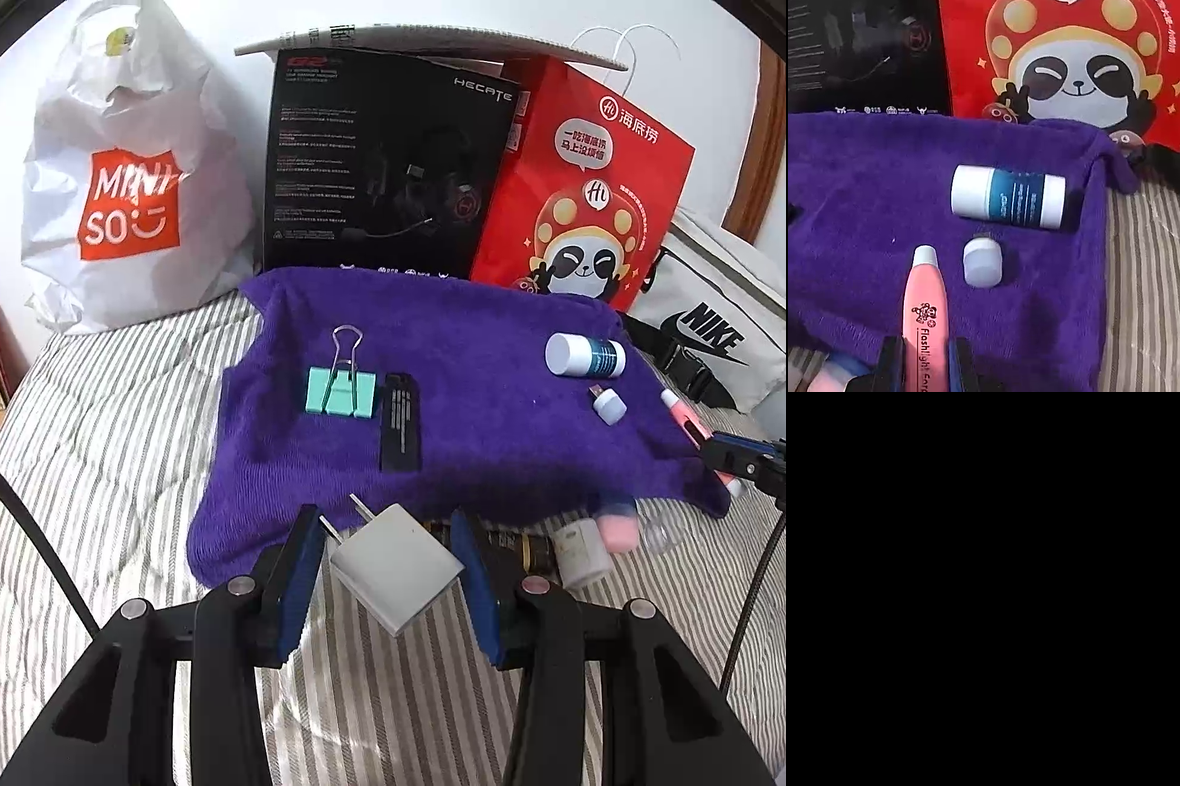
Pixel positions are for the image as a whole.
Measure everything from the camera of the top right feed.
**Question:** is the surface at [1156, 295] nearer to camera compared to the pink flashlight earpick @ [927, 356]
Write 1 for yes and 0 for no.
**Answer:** 0

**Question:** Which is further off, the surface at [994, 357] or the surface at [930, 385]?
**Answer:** The surface at [994, 357].

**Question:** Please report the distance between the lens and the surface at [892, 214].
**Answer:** Roughly 26.3 centimetres.

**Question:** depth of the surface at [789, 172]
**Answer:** Roughly 31.5 centimetres.

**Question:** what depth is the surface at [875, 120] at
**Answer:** Roughly 32.0 centimetres.

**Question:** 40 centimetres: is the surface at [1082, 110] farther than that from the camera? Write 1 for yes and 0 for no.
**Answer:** 0

